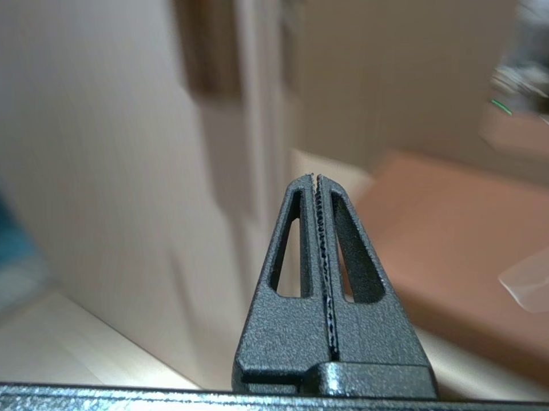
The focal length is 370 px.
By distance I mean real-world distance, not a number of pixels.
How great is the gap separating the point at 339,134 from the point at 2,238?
1.323 m

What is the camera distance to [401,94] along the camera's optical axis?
0.853 m

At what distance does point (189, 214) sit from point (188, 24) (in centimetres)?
29.3

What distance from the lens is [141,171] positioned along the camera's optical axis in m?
0.597

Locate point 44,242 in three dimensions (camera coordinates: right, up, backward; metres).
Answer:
(-0.716, -0.115, -1.143)

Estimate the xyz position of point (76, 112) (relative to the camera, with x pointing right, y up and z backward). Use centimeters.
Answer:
(-32.8, 15.5, -61.1)

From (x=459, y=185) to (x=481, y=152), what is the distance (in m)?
0.137

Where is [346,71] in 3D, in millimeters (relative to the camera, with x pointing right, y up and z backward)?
(180, 336, -921)

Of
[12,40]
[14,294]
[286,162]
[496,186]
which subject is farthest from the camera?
[14,294]

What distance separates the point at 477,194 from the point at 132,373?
1.011 m

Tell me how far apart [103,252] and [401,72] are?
32.04 inches

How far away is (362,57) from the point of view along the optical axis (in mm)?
877

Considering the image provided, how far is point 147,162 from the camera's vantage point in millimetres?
572

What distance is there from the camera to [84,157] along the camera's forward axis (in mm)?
683

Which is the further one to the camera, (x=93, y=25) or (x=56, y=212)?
(x=56, y=212)

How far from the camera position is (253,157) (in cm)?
43.8

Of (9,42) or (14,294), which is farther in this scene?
(14,294)

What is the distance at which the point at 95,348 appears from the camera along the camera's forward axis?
1.126 m

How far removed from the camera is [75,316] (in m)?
1.229

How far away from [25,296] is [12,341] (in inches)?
6.93

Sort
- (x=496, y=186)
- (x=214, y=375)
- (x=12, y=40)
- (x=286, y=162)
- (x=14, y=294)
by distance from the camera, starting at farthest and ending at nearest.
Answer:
(x=14, y=294), (x=214, y=375), (x=496, y=186), (x=12, y=40), (x=286, y=162)

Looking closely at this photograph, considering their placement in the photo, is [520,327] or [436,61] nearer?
[520,327]

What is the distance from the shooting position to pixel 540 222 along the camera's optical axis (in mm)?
670
